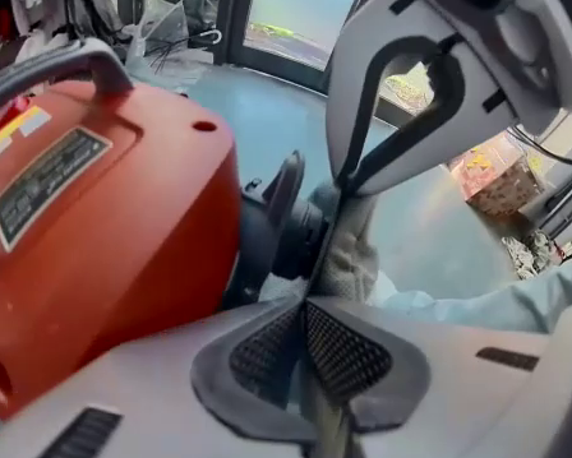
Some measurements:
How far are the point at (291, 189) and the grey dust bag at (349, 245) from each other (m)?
0.050 metres.
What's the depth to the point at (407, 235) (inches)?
28.0 inches.
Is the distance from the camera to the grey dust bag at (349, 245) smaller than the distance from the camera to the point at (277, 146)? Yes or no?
Yes.
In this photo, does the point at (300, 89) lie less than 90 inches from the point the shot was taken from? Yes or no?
Yes.
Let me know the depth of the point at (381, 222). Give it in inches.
27.6 inches.
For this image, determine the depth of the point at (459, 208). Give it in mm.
918 millimetres.
